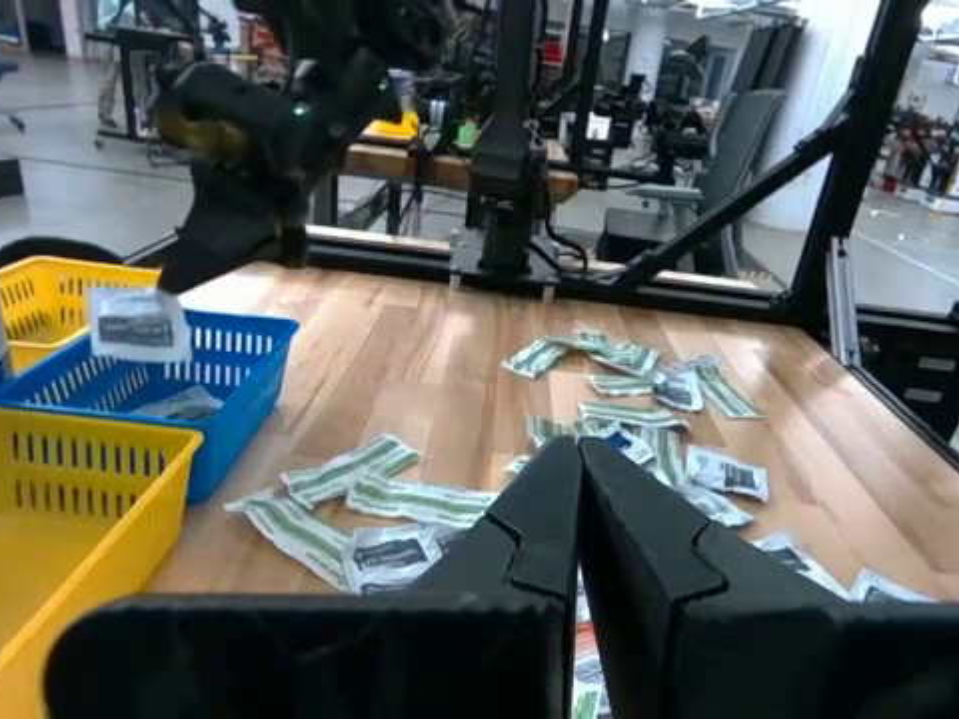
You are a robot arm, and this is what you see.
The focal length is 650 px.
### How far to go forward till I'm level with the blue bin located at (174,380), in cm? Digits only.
32.6

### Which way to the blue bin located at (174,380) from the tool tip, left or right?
left

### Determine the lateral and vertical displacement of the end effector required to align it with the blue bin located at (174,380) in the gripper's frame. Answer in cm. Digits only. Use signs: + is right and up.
(-25.3, -10.9)

